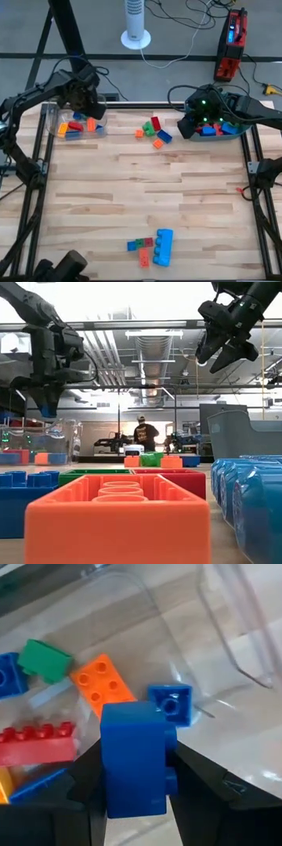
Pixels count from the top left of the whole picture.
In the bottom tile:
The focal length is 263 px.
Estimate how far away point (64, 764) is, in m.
0.218
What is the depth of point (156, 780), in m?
0.083
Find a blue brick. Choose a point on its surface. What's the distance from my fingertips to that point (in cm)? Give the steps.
Where the fingertips would meet: at (139, 748), depth ≈ 11.0 cm
Blue brick: at (133, 755), depth ≈ 8.2 cm
Ahead = object depth − fingertip depth = 8.2 − 11.0 = -2.8 cm
Right of the fingertips ≈ -0.4 cm
Down from the fingertips ≈ -0.3 cm
Straight-line distance = √(ahead² + right² + down²) = √((-2.8)² + (-0.4)² + (-0.3)²) = 2.8 cm
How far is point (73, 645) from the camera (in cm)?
21.7
